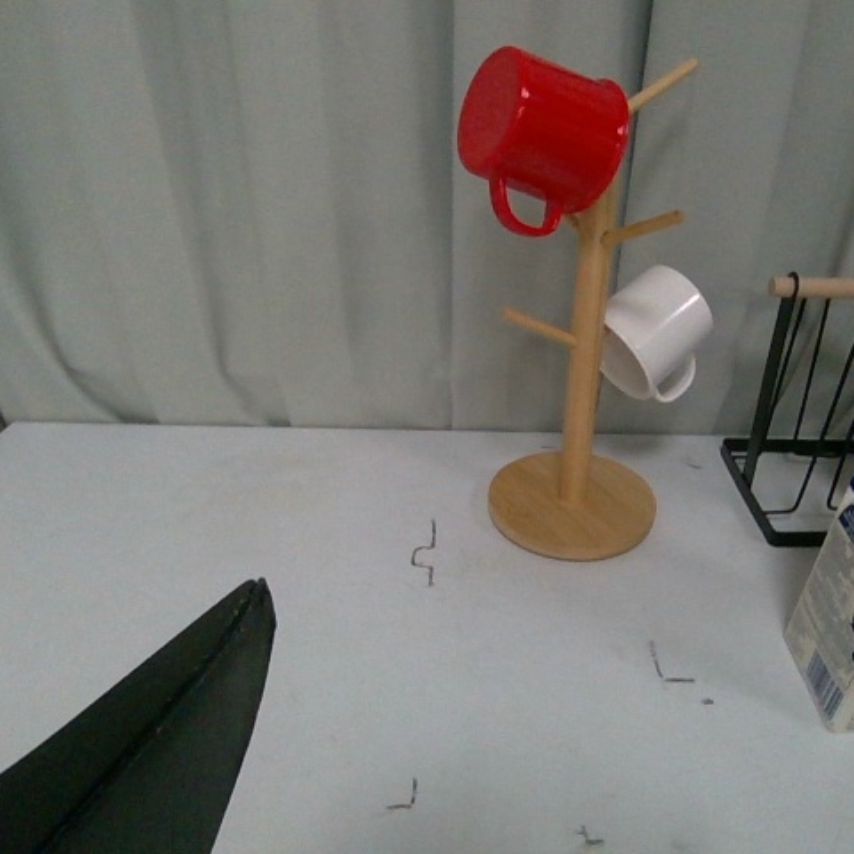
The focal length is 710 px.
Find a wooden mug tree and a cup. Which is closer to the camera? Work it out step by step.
Wooden mug tree: pixel (570, 506), depth: about 52.1 cm
Cup: pixel (543, 128), depth: about 35.1 cm
Comparison: 35.1 < 52.1
Closer: cup
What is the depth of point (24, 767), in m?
0.065
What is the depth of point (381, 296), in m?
0.542
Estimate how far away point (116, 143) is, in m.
0.468
